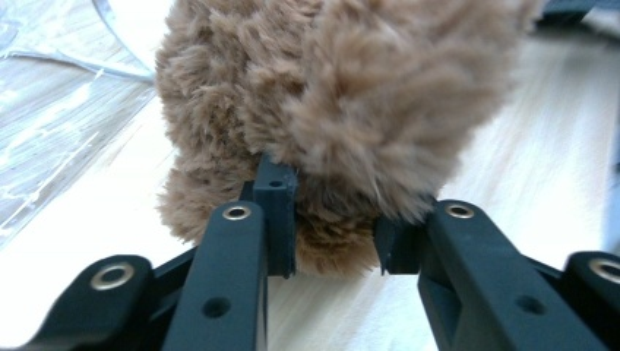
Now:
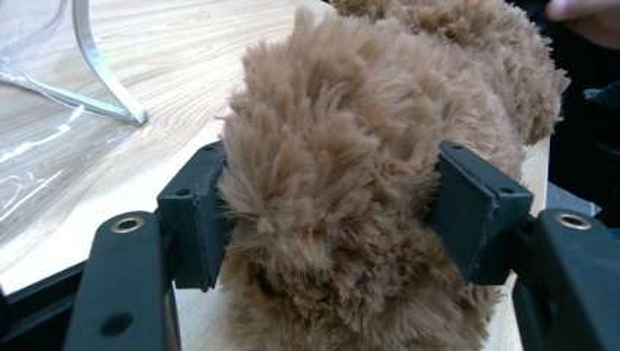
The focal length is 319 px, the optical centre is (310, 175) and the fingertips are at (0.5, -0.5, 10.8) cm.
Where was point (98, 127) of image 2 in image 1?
[128, 91]
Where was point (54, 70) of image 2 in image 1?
[84, 43]
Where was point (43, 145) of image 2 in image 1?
[81, 111]
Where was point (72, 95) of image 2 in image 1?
[103, 64]
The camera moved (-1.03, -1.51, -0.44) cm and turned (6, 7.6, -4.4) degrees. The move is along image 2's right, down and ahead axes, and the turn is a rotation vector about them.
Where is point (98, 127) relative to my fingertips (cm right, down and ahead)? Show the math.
Same point in image 1: (128, 91)
Lens distortion: small
With the camera's turn undone = (128, 91) rotated by (-6, -7.6, 4.4) degrees = (79, 104)
Shift in y = 104 - 127 = -23 px
Pixels from centre = 104 - 175 = -71 px
Depth = (focal length × move down - pixels from centre × move ahead) / shift = (319 × (-1.51) - (-71) × (-0.44)) / (-23) = (-481.69 - 31.24) / (-23) = -512.93 / (-23) = 22.3 cm
Right of the camera ≈ -15.0 cm
Down from the camera ≈ -3.4 cm
From the fingertips = (right, down, depth) - fingertips = (-15.0, -3.4, 22.3) - (0.5, -0.5, 10.8) = (-15.5, -2.9, 11.5) cm
Between the fingers? no
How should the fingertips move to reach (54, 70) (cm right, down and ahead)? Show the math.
Same point in image 1: (84, 43)
Lens distortion: small
With the camera's turn undone = (84, 43) rotated by (-6, -7.6, 4.4) degrees = (36, 49)
Shift in y = 49 - 70 = -21 px
Pixels from centre = 49 - 175 = -126 px
Depth = (focal length × move down - pixels from centre × move ahead) / shift = (319 × (-1.51) - (-126) × (-0.44)) / (-21) = (-481.69 - 55.44) / (-21) = -537.13 / (-21) = 25.6 cm
Right of the camera ≈ -20.8 cm
Down from the camera ≈ -8.5 cm
From the fingertips = (right, down, depth) - fingertips = (-20.8, -8.5, 25.6) - (0.5, -0.5, 10.8) = (-21.3, -8.0, 14.8) cm
Between the fingers? no
